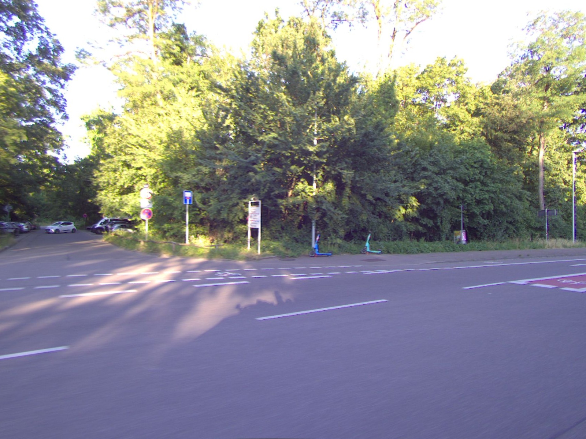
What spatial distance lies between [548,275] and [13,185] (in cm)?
5798

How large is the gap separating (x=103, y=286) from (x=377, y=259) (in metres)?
11.7

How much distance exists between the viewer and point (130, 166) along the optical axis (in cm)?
2469

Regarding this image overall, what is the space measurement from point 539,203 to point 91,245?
38626mm

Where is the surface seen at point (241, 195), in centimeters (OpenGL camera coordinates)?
(-258, 117, -1796)

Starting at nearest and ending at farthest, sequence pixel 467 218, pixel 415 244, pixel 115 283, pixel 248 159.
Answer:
pixel 115 283, pixel 248 159, pixel 415 244, pixel 467 218

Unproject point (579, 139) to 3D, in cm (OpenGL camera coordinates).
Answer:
(3197, 857, -4220)

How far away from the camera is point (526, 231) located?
34.1m

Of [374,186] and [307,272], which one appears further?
[374,186]

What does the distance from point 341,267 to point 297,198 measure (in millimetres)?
5832

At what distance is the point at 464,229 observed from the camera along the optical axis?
30401 millimetres

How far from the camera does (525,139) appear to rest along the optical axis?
3779cm

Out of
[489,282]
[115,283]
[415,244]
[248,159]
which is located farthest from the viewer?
[415,244]

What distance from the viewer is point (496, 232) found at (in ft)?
97.2

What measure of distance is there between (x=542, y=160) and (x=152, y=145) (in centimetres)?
3723

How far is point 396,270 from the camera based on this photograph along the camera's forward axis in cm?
1281

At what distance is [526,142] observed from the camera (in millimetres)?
37607

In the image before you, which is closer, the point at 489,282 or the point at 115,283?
the point at 115,283

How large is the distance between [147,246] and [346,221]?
36.1 ft

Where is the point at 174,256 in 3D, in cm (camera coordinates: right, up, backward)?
(-532, -161, -1589)

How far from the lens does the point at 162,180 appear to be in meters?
24.9

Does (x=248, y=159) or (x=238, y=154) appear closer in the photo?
(x=248, y=159)

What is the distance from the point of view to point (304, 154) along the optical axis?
16.8 metres
